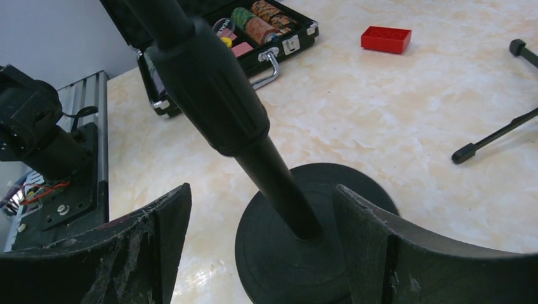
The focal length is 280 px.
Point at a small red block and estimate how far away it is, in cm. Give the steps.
Pixel: (385, 38)
Endpoints: (361, 36), (409, 42)
Apparent size = sqrt((409 - 361)^2 + (42 - 36)^2) = 48 px
Real size: about 6.8 cm
Distance = focal length * real size / apparent size = 280 * 6.8 / 48 = 39.7 cm
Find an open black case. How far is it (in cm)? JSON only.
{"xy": [279, 44], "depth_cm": 43.6}
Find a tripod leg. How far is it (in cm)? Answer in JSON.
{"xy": [495, 135], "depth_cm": 26.2}
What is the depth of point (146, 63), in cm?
50.2
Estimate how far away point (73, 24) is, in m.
0.55
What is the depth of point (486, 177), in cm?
25.5
